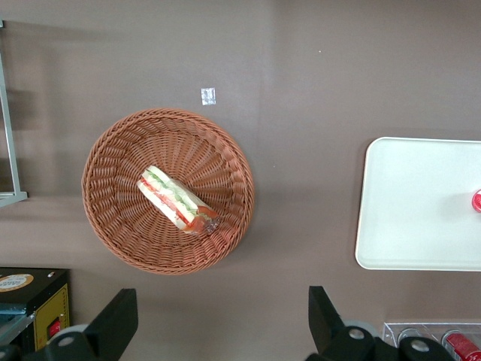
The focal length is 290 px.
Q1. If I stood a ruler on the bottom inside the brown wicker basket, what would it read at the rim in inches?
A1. 1.8 inches

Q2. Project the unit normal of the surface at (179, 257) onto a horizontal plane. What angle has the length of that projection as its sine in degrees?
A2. 59°

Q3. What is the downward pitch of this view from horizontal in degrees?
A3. 81°

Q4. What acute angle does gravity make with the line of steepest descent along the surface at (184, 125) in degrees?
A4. 26°

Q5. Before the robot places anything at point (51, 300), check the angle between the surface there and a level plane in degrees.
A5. 88°

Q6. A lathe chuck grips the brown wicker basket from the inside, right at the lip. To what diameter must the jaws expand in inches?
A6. 10.8 inches

